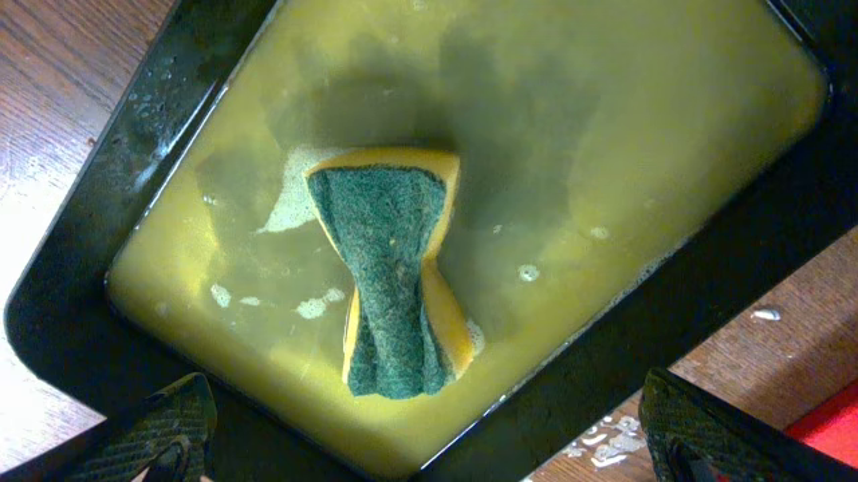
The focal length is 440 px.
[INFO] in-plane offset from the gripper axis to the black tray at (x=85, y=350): left: 0.137 meters and down: 0.043 meters
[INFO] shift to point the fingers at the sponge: left: 0.014 meters and up: 0.027 meters
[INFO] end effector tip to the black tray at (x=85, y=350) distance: 0.158 meters
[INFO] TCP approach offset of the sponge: 0.059 meters
